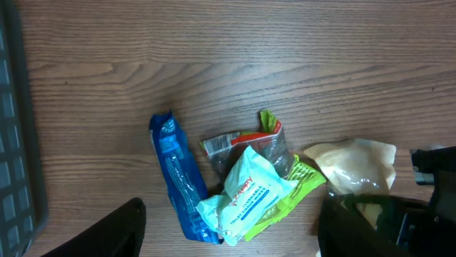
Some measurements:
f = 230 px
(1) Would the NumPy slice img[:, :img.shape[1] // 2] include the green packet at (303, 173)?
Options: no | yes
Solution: no
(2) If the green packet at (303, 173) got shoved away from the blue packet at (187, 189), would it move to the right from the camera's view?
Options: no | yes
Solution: yes
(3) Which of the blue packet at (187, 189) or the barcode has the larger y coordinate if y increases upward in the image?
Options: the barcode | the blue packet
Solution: the barcode
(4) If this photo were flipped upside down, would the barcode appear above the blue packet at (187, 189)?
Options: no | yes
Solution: no
